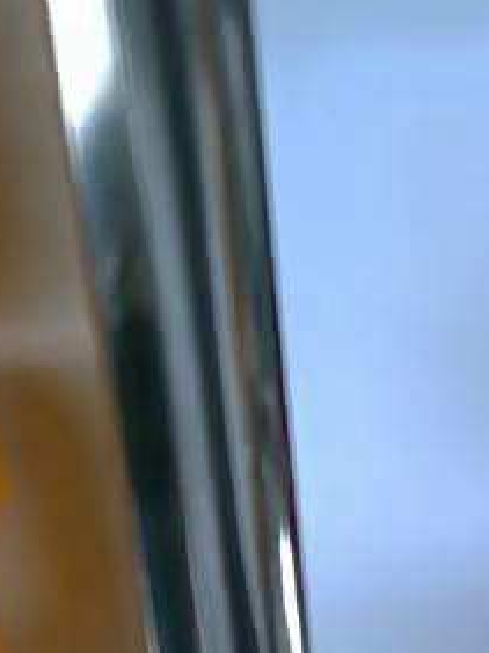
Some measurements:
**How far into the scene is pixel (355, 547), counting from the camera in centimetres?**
approx. 19.5cm

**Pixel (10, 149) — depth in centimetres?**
approx. 18.5cm

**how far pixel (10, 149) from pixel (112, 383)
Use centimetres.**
approx. 4.9cm

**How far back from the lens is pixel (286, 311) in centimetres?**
approx. 18.6cm

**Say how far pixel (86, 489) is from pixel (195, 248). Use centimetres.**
approx. 6.0cm

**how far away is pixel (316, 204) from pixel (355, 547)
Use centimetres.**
approx. 7.4cm

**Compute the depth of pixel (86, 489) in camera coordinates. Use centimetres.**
approx. 19.7cm

